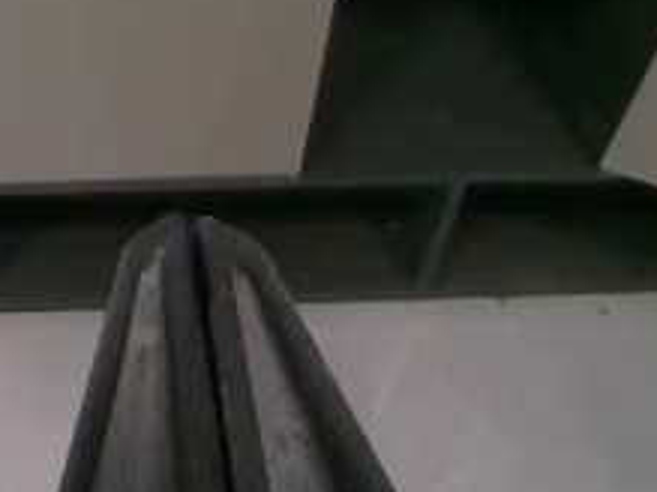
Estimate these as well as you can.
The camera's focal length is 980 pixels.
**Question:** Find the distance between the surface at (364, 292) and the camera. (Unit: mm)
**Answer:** 655 mm

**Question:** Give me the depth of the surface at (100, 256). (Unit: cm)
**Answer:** 62.1 cm

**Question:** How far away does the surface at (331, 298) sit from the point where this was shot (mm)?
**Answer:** 650 mm

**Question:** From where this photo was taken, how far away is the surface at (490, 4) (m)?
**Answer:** 0.705 m

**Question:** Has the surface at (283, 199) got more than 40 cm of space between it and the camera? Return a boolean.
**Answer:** true

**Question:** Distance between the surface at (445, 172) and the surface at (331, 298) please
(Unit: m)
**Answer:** 0.118 m

